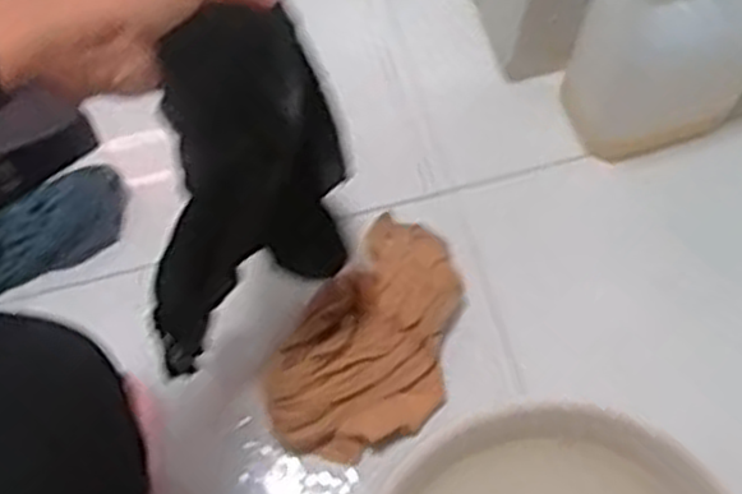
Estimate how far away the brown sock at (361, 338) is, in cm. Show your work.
Edge pixels: (448, 245), (284, 448)
Actual size ≈ 22.1 cm
Size in the image = √((448 − 284)² + (448 − 245)²) = 261 px
Focal length ≈ 940 px
Depth = focal length × actual size ÷ size in the image = 940 × 22.1 ÷ 261 = 79.6 cm
